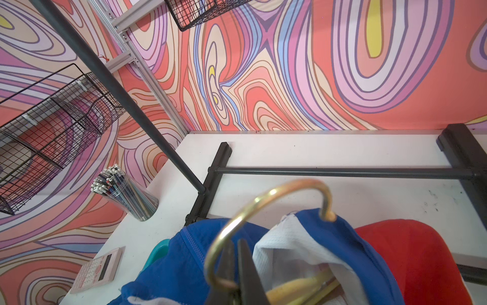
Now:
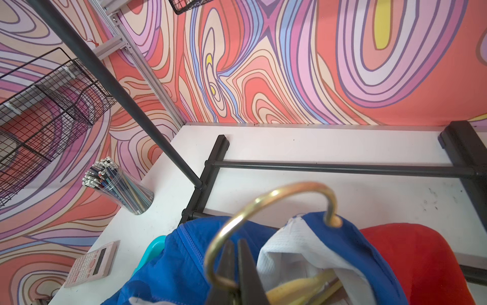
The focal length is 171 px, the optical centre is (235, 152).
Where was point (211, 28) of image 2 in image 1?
[214, 42]
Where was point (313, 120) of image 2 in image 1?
[313, 126]
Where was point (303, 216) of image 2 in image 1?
[296, 214]
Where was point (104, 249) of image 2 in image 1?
[110, 255]
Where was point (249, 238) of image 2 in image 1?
[249, 239]
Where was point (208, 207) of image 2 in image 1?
[211, 212]
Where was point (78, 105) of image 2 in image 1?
[89, 116]
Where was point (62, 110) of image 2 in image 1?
[74, 121]
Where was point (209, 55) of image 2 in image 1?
[212, 67]
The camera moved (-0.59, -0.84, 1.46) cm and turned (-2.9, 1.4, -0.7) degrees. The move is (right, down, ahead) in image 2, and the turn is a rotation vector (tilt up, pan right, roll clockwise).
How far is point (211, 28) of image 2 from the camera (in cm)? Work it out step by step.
In image 1: (214, 42)
Lens distortion: small, but non-square pixels can throw off triangulation
Estimated depth: about 49.1 cm
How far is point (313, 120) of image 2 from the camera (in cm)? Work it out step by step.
In image 1: (313, 126)
Lens distortion: small
With the camera's turn undone = (313, 126) rotated by (2.9, -1.4, 0.7) degrees = (309, 118)
Disparity in x = 309 - 313 = -4 px, too small to triangulate
Estimated depth: about 55.4 cm
